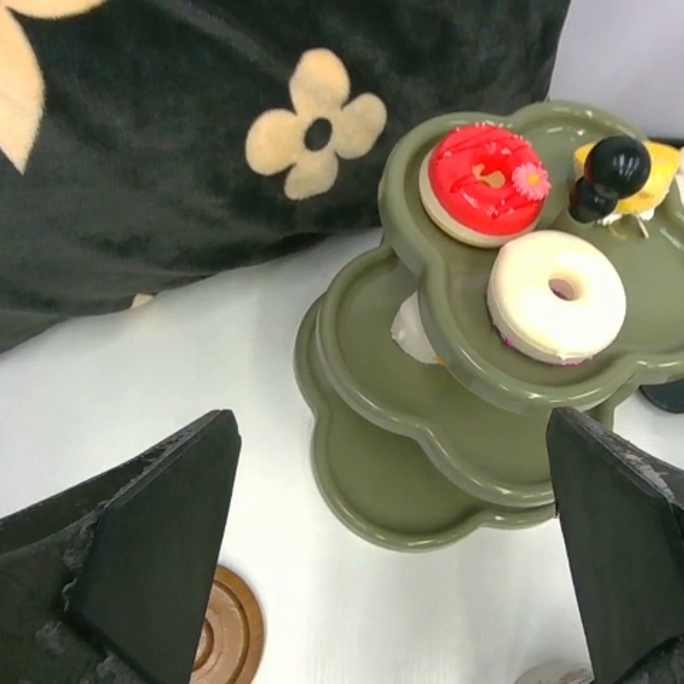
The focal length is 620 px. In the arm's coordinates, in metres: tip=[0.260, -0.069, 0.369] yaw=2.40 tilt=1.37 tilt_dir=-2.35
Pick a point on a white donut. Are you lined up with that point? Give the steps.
White donut: pixel (556, 291)
Spot straight below the gripper: (308, 588)
Offset right in the image ~ 0.101 m
Offset up in the image ~ 0.113 m
Image right, in the arm's axes = (cos(yaw), sin(yaw)) = (cos(2.40), sin(2.40)) = (-0.737, 0.675)
Image up, in the arm's axes = (-sin(yaw), cos(yaw)) = (-0.675, -0.737)
Move = offset right * image right + offset up * image up = 0.101 * (-0.737, 0.675) + 0.113 * (-0.675, -0.737) = (-0.151, -0.015) m
Target = tip + move = (0.260, -0.069) + (-0.151, -0.015) = (0.109, -0.084) m
Length of the move = sqrt((-0.151)**2 + (-0.015)**2) = 0.152 m
Lined up (within 0.02 m)? 0.152 >= 0.02, so no
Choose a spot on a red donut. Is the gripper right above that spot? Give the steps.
Red donut: pixel (485, 181)
Spot straight below the gripper: (308, 588)
Offset right in the image ~ 0.069 m
Offset up in the image ~ 0.180 m
Image right, in the arm's axes = (cos(yaw), sin(yaw)) = (cos(2.40), sin(2.40)) = (-0.737, 0.675)
Image up, in the arm's axes = (-sin(yaw), cos(yaw)) = (-0.675, -0.737)
Move = offset right * image right + offset up * image up = 0.069 * (-0.737, 0.675) + 0.180 * (-0.675, -0.737) = (-0.172, -0.086) m
Target = tip + move = (0.260, -0.069) + (-0.172, -0.086) = (0.088, -0.155) m
Length of the move = sqrt((-0.172)**2 + (-0.086)**2) = 0.192 m
Lined up (within 0.02 m)? 0.192 >= 0.02, so no
